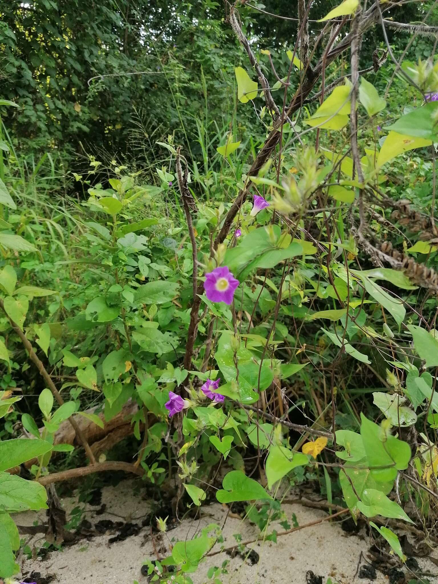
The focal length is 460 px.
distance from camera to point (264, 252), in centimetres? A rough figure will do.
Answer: 48
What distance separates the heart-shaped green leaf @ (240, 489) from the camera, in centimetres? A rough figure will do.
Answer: 63
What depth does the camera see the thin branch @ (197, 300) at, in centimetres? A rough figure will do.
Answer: 79
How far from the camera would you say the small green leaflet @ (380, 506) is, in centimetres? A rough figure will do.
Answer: 57
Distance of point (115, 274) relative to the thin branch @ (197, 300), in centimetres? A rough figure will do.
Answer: 23
